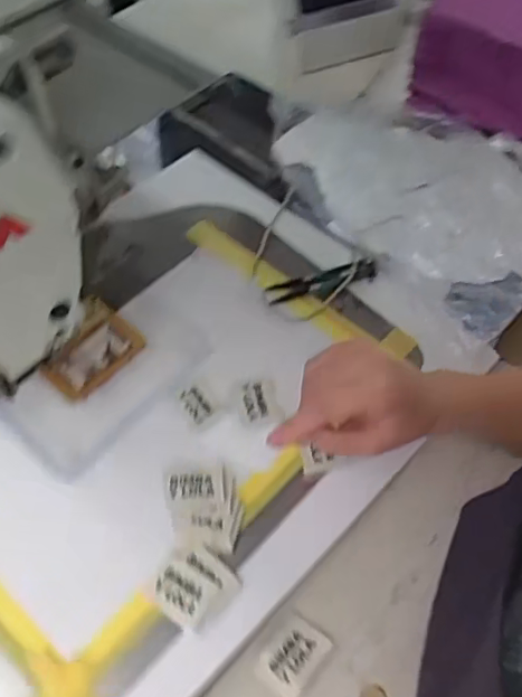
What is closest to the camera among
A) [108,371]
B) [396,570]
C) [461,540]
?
[461,540]

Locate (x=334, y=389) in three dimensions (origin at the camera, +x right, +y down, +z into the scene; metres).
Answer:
(0.046, 0.026, 0.404)

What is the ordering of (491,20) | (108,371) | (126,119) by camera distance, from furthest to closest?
(126,119) → (491,20) → (108,371)

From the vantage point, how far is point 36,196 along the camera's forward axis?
0.365m

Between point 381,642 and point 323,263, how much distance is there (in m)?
0.339

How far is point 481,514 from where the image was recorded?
1.351ft

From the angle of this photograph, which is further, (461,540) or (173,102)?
(173,102)

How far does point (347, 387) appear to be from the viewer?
0.406m

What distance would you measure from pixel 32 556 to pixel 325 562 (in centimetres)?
24.0

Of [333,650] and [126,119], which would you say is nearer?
[333,650]

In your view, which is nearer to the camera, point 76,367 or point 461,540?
point 461,540

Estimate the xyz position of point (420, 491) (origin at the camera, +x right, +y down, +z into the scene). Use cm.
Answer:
(12.2, 10.9, 48.7)

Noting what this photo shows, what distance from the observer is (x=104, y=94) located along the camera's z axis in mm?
796

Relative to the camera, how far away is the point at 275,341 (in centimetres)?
56.7

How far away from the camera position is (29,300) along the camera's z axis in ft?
1.371

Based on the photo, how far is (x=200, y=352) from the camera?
0.565 metres

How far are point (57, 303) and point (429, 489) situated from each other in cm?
30.3

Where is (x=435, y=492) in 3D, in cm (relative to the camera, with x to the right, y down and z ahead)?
(13.2, 10.9, 48.6)

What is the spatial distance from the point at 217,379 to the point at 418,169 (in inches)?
12.04

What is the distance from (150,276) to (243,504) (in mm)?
236

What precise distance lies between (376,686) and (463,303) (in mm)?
325

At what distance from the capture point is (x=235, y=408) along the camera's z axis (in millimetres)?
523

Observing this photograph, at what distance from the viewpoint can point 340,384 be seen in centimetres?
40.9
